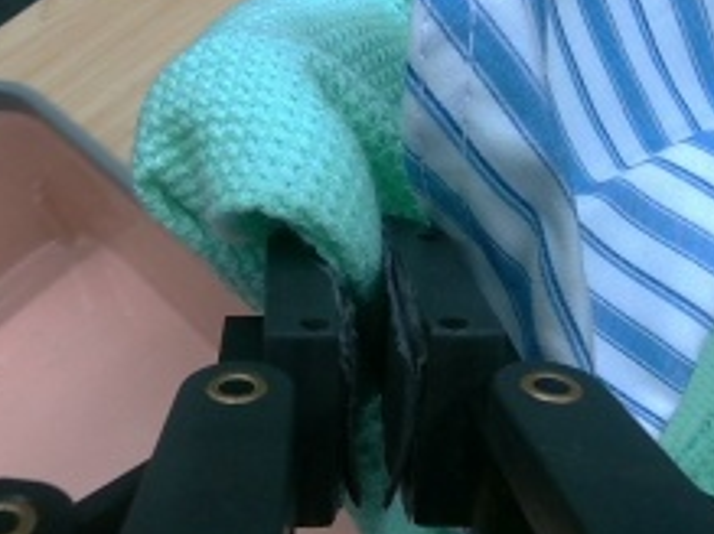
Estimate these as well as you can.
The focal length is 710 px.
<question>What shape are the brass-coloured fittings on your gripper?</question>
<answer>They are round rings with a hole in the middle.</answer>
<question>Along the viewing direction, how far away is the green cloth at pixel (265,144)?</question>
<answer>~3.6in</answer>
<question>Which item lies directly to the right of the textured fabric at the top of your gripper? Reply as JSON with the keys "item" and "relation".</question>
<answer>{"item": "striped cloth", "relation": "right of the textured fabric"}</answer>
<question>Of the two, point (370,151) and point (89,70), which one is farther back?</question>
<answer>Point (89,70)</answer>
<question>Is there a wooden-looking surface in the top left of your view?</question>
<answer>Yes, a light wood-look surface is visible there.</answer>
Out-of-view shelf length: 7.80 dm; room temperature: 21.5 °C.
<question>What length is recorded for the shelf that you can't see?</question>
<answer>7.80 dm</answer>
<question>Am I right that the striped cloth at pixel (660,112) is closer to the camera than point (506,180), or not? Return a boolean.</question>
<answer>False</answer>
